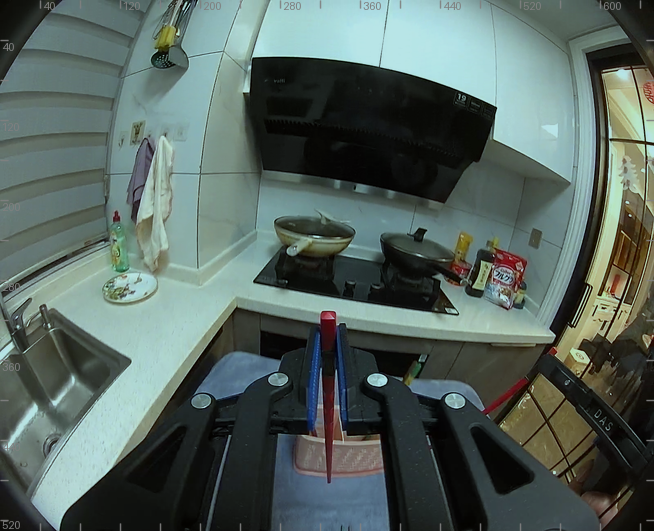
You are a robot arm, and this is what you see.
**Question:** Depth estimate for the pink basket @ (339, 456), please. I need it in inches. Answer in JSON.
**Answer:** {"value_in": 11.4}

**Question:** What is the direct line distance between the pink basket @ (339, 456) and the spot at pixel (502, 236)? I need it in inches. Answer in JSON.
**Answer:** {"value_in": 55.2}

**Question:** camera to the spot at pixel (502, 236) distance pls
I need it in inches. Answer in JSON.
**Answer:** {"value_in": 46.7}

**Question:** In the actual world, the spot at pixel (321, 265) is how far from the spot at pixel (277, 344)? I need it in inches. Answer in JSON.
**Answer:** {"value_in": 14.4}

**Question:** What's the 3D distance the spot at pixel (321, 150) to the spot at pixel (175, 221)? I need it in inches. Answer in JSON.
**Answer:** {"value_in": 25.4}

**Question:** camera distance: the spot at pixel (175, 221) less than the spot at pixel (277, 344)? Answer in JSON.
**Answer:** {"value": true}

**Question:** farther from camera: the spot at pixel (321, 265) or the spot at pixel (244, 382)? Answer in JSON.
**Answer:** {"value": "spot at pixel (321, 265)"}

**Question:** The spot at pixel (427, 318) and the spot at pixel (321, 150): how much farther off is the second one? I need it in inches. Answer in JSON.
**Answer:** {"value_in": 7.6}

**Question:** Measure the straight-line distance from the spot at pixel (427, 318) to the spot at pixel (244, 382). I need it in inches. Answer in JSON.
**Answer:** {"value_in": 23.7}

